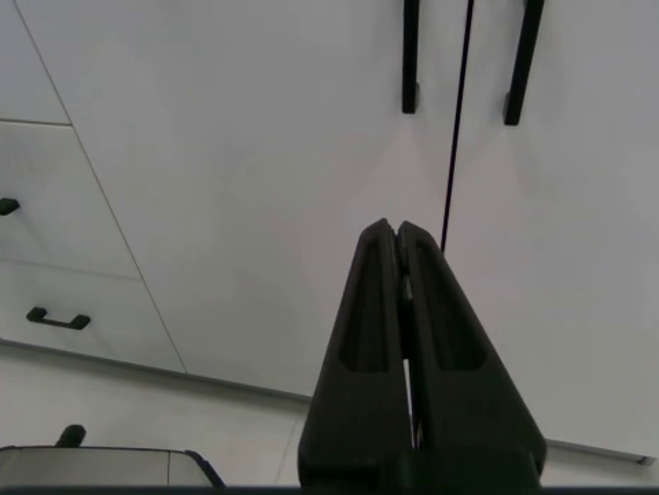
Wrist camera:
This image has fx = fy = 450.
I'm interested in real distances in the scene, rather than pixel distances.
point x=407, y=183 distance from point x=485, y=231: 8.9 cm
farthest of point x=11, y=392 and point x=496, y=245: point x=11, y=392
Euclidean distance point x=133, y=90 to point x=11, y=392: 72.9 cm
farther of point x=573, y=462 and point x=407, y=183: point x=573, y=462
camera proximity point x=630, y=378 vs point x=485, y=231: point x=485, y=231
